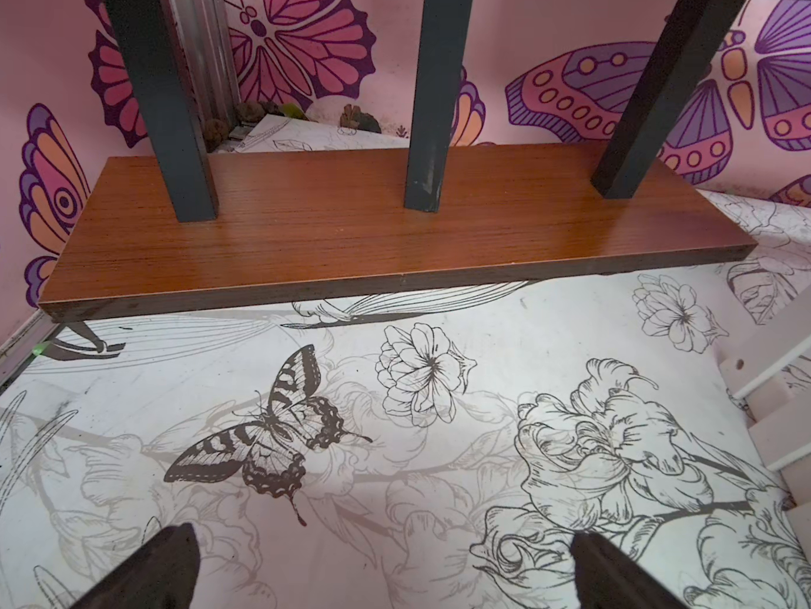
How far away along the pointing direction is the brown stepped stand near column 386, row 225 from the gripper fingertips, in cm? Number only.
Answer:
21.1
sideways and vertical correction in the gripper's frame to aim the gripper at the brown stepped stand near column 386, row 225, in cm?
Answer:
right: 0.2, then up: 2.3
